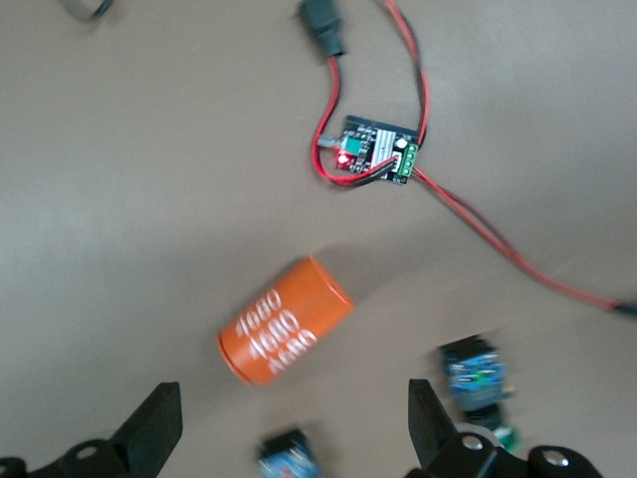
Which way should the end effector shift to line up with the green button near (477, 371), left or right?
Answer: right
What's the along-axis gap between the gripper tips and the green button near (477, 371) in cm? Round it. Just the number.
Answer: 10
